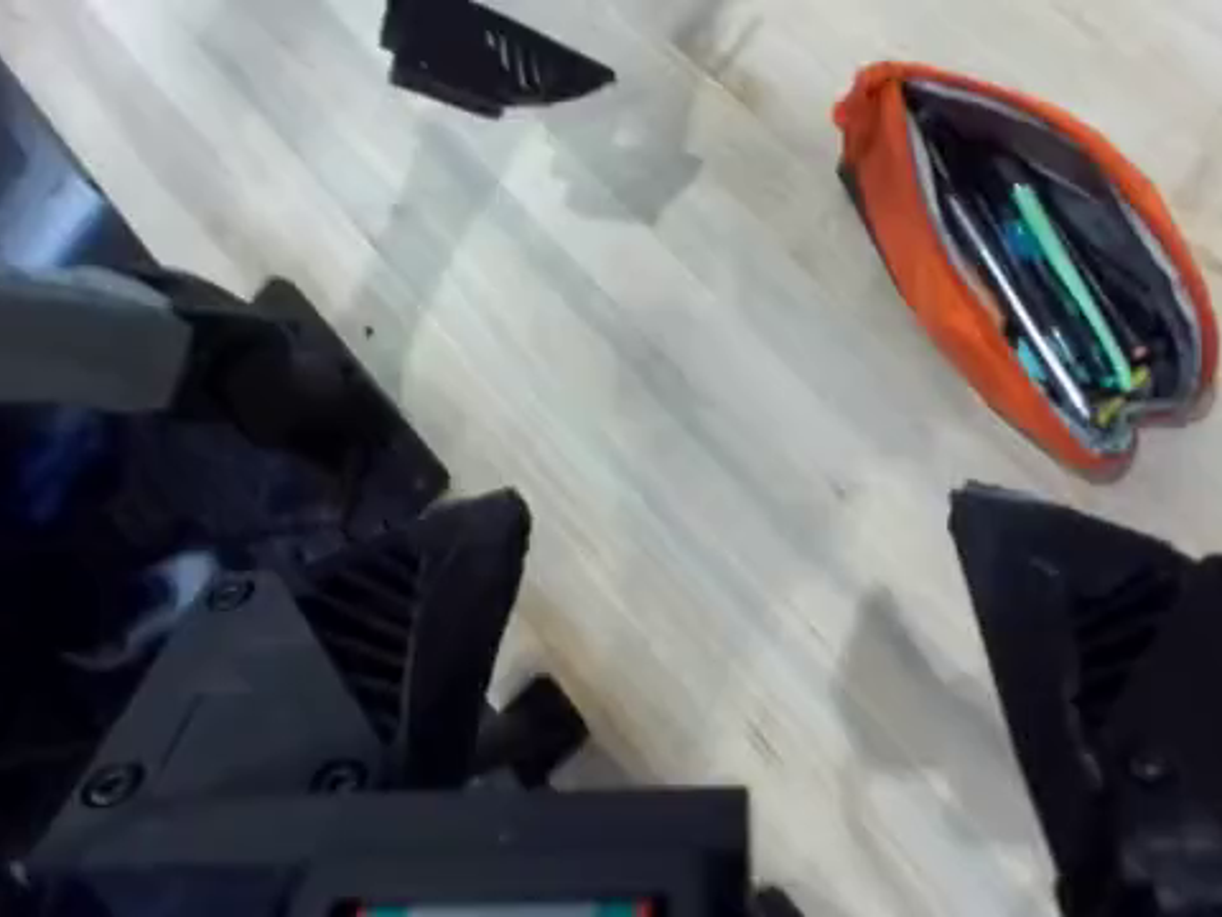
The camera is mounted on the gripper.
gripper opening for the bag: 12 centimetres.
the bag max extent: 21 centimetres.
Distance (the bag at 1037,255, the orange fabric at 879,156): 9 centimetres.
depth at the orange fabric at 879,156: 46 centimetres.
